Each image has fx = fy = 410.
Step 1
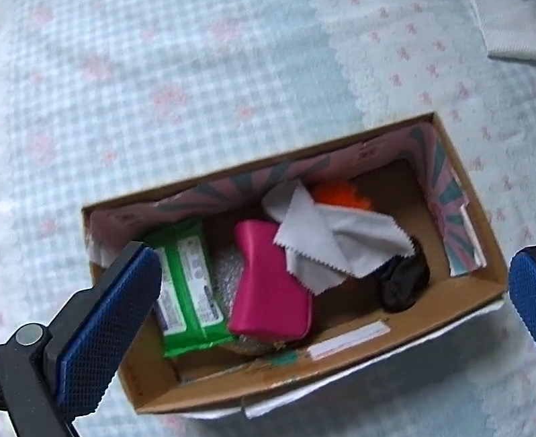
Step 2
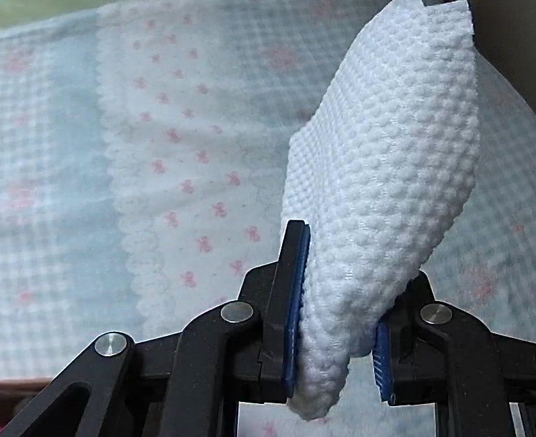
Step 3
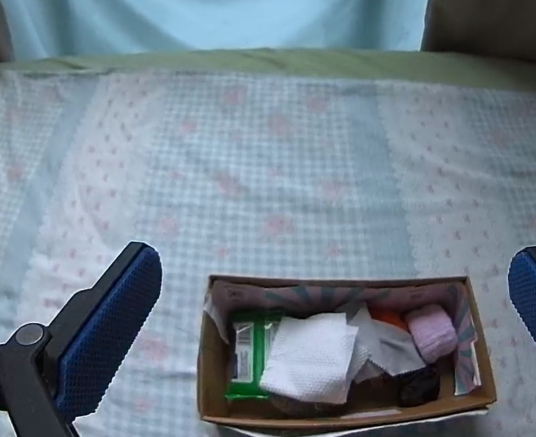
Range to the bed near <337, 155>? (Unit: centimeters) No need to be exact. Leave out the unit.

70

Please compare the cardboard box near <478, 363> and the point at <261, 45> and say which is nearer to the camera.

cardboard box near <478, 363>

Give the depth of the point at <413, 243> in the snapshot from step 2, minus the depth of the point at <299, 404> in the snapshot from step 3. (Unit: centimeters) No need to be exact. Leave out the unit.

-37

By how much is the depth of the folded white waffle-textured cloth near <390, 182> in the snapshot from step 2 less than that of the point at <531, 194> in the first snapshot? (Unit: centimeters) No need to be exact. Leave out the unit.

31

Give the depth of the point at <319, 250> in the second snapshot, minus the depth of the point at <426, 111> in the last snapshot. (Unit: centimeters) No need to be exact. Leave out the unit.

-65

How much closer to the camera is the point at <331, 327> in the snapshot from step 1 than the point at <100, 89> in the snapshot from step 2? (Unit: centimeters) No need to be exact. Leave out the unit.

7

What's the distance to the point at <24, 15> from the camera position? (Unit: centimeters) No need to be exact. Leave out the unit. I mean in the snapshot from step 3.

101

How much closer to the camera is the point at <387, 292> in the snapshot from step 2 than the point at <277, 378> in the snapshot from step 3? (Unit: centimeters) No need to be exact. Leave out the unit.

36

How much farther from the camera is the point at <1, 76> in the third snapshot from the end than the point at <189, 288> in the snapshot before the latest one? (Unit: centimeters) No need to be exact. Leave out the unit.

9

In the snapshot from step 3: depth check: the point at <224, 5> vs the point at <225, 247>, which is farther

point at <224, 5>

